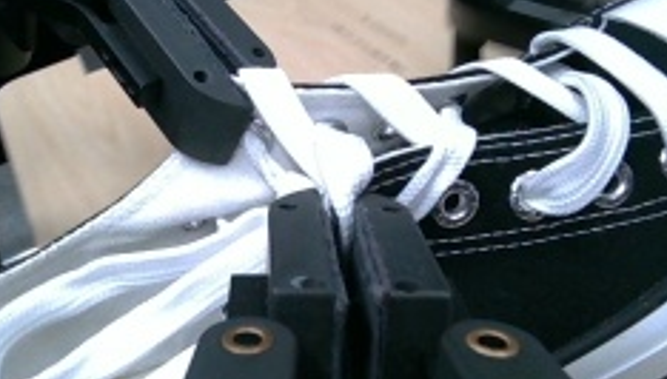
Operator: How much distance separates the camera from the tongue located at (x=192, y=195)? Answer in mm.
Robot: about 122 millimeters
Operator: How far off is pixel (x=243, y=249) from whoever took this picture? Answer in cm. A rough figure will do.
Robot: about 12 centimeters
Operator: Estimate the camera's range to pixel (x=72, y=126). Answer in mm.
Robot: about 427 millimeters
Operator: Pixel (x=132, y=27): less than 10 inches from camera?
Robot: yes
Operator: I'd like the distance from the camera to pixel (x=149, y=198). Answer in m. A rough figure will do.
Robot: about 0.12 meters
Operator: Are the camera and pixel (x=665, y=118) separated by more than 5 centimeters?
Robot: yes
